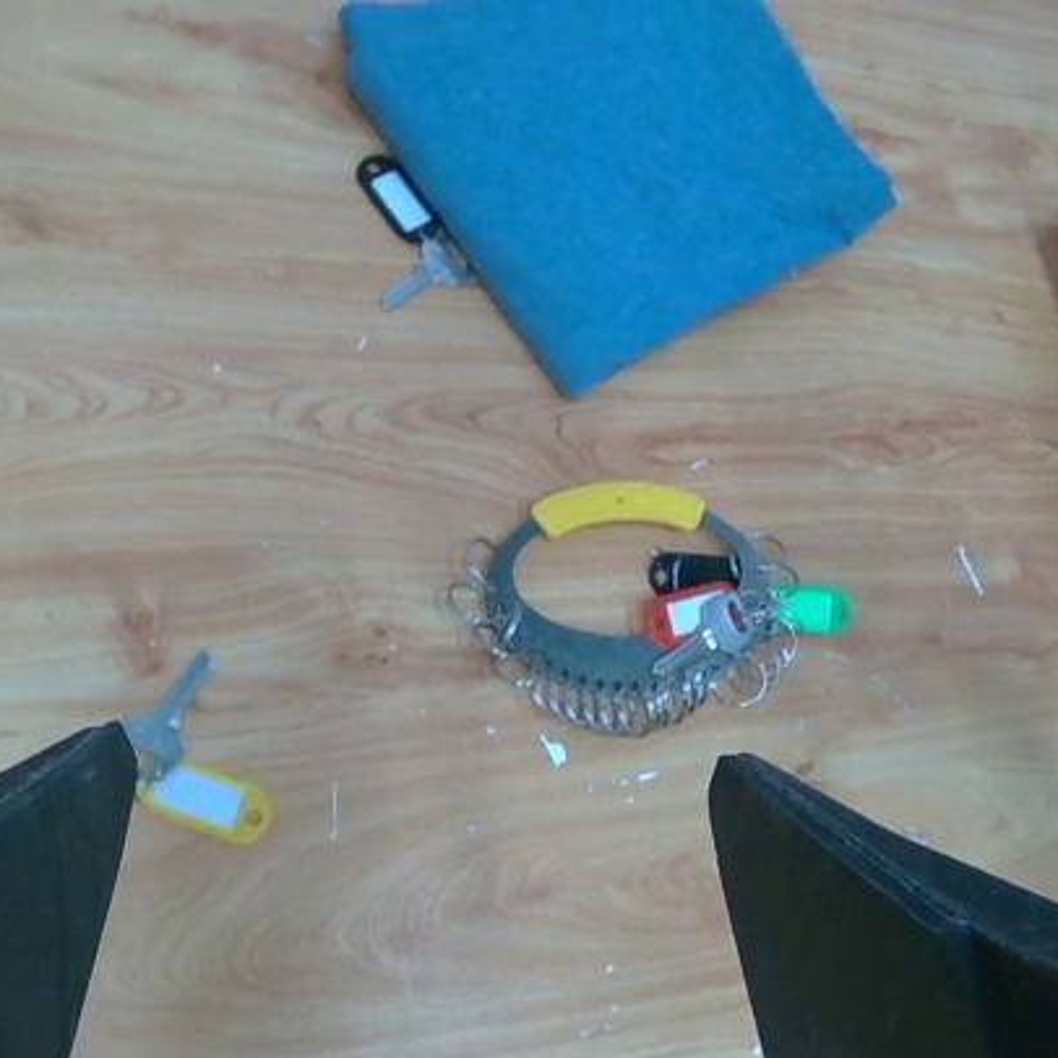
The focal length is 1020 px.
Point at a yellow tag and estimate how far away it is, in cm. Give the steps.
Pixel: (199, 796)
Edges: (155, 782), (270, 823)
Size in pixels = √((270 − 155)² + (823 − 782)²) = 122 px
Actual size ≈ 4.4 cm
Distance = focal length × actual size ÷ size in pixels = 1020 × 4.4 ÷ 122 = 36.8 cm
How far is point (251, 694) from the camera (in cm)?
38.4
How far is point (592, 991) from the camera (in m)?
0.390
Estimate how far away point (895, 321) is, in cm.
54.2
